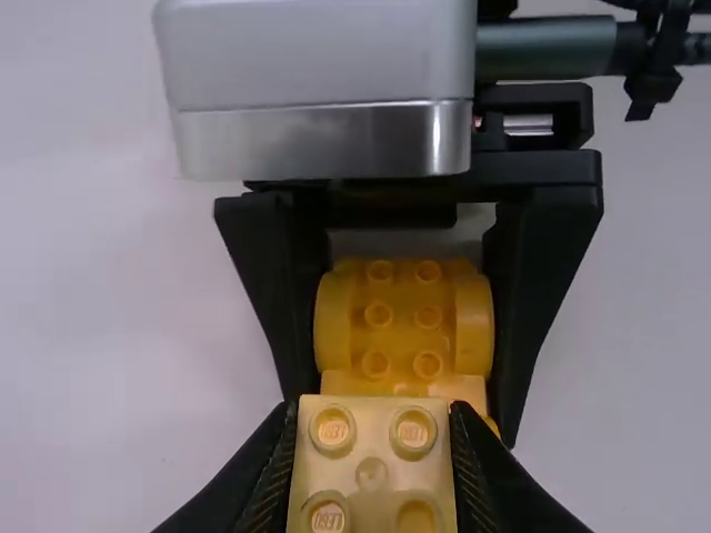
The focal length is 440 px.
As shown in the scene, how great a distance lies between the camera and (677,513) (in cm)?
13.1

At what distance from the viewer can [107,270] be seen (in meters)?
0.189

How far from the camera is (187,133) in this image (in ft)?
0.209

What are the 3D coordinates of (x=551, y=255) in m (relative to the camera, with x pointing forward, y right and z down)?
(0.106, 0.046, -0.004)

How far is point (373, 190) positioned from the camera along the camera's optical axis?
11.6cm

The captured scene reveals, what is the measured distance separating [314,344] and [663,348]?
0.125 metres

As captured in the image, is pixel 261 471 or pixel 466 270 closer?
pixel 261 471

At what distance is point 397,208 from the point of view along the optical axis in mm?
160

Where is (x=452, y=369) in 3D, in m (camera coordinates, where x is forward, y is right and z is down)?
(0.123, 0.025, 0.028)

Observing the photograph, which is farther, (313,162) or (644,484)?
(644,484)

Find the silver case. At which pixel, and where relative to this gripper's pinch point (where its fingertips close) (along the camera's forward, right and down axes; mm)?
(321, 133), offset (-35, -7, -53)

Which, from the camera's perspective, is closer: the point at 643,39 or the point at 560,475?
the point at 643,39

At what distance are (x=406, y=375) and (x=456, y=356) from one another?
0.015 meters

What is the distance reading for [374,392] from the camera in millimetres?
122

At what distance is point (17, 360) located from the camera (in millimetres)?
172

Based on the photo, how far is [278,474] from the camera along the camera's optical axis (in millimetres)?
75

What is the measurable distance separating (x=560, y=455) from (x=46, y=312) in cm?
20.7

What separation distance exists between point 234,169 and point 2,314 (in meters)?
0.182
